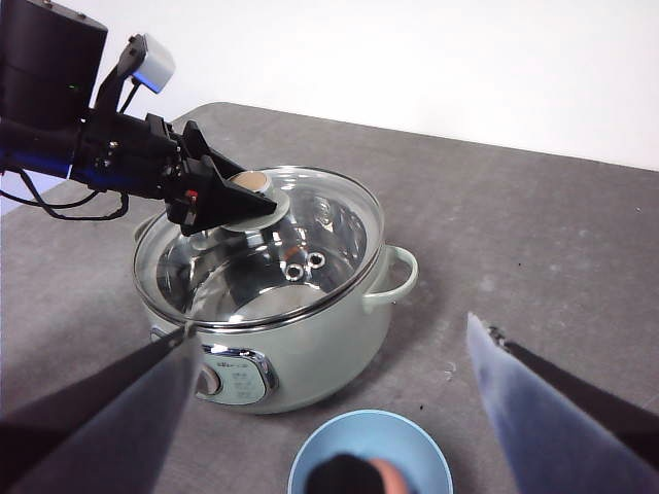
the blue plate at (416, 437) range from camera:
372 millimetres
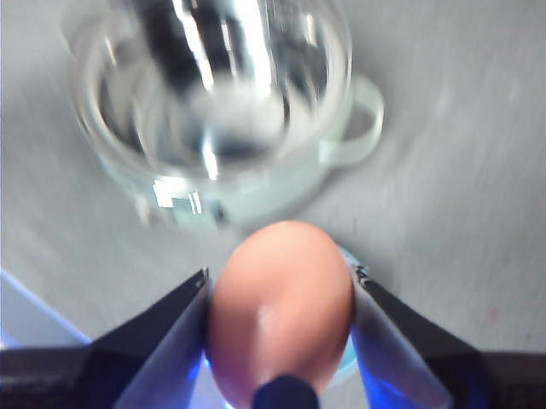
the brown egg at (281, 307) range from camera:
96 millimetres
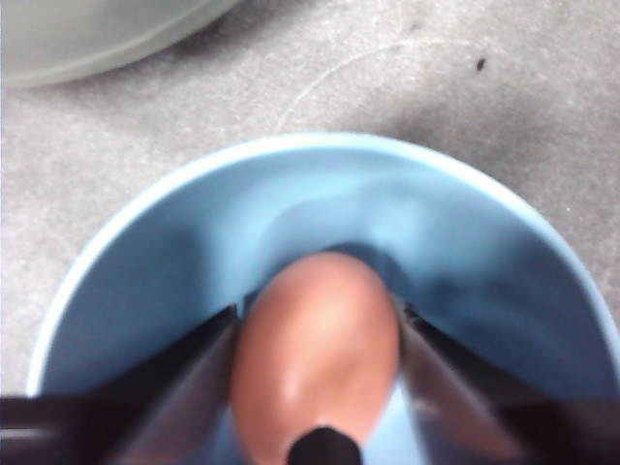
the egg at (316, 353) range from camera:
101 millimetres
